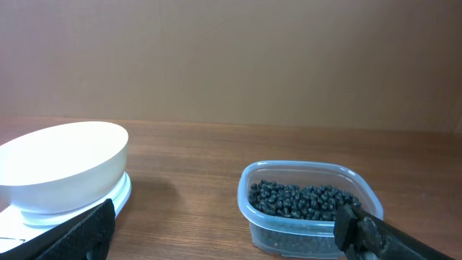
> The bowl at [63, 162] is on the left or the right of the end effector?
left
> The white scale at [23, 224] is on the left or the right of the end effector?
left
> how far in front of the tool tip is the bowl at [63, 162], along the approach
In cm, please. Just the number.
24.5
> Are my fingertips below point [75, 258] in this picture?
no
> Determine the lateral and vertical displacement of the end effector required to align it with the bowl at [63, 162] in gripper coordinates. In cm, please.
left: 26.9, down: 13.2
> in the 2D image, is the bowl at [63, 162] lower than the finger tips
no
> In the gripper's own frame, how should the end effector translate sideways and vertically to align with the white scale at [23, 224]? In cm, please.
left: 26.3, down: 16.3
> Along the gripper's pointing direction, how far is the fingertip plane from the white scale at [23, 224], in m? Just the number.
0.145
